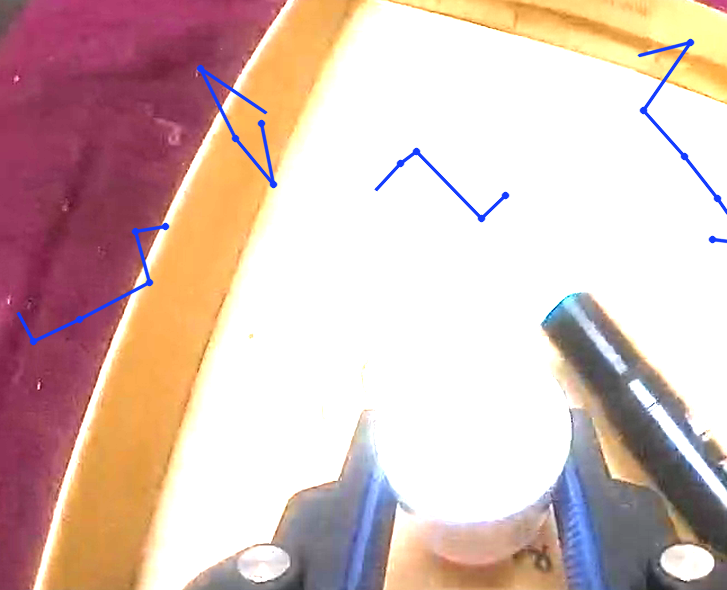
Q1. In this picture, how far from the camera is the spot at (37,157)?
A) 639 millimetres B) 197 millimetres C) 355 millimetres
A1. B

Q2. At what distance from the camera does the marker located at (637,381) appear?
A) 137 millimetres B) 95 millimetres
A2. A

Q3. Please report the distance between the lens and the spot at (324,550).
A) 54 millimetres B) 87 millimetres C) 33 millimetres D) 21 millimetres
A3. B

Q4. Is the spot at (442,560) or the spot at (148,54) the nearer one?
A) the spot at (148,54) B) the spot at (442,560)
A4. B

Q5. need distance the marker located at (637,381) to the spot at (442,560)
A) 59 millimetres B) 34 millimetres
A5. A

